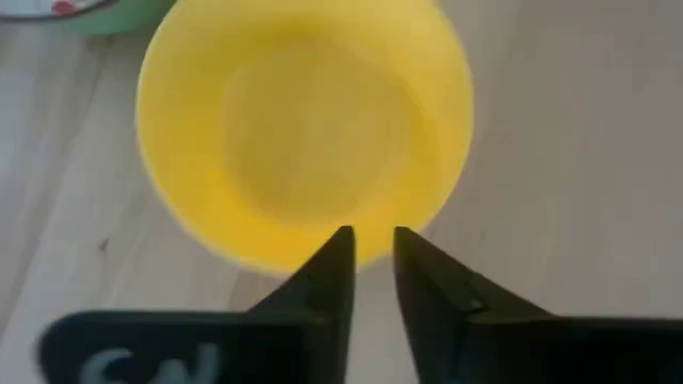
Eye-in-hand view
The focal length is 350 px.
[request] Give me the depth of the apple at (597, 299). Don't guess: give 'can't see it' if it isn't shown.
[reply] can't see it
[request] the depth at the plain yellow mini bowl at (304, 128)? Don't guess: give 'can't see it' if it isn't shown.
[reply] Depth: 16.5 cm.
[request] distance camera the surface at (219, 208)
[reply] Looks like 14.4 cm.
